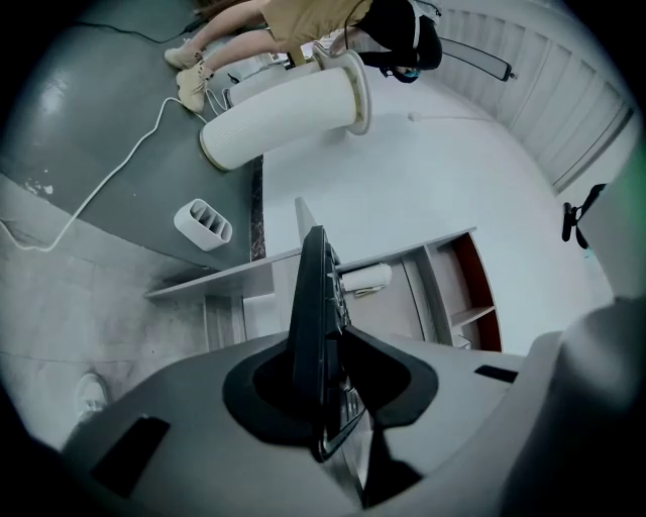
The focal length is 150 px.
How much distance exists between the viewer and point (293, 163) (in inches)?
35.64

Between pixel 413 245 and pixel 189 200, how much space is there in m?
0.84

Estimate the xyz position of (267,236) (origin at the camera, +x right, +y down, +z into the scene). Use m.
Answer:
(-0.304, -0.097, 0.778)

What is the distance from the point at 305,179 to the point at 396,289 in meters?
0.76

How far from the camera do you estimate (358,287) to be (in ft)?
1.82

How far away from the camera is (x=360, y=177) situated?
0.77 metres

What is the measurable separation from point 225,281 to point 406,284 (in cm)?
62.5

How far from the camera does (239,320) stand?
19.92 inches

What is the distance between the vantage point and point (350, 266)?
52.4 centimetres

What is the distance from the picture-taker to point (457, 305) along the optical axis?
497mm

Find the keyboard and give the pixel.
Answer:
[315,294]

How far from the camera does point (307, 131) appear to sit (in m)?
0.60

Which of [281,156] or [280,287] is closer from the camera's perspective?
[280,287]

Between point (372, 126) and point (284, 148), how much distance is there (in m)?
0.67

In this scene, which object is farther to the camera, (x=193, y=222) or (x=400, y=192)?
(x=400, y=192)

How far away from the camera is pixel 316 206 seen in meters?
0.77

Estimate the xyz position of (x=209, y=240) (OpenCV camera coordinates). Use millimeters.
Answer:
(-398, -49, 450)

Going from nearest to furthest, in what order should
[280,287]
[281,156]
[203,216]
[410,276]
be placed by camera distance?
1. [280,287]
2. [203,216]
3. [410,276]
4. [281,156]
